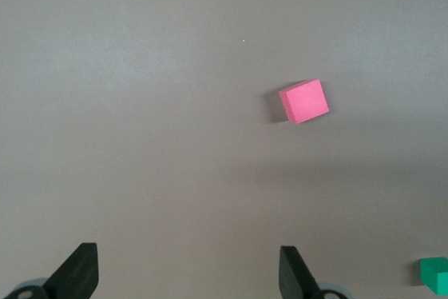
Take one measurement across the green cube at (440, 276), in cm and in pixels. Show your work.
Physical size: about 7.2 cm
Edge pixels: (440, 257), (440, 295)
Size in pixels = 295 - 257 = 38 px
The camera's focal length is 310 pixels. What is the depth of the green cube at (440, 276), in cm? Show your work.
Depth = focal length * physical size / size in pixels = 310 * 7.2 / 38 = 58.7 cm
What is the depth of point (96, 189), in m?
0.62
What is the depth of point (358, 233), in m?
0.63
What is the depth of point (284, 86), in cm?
57.9
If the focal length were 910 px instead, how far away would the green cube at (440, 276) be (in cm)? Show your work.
Depth = focal length * physical size / size in pixels = 910 * 7.2 / 38 = 172.4 cm
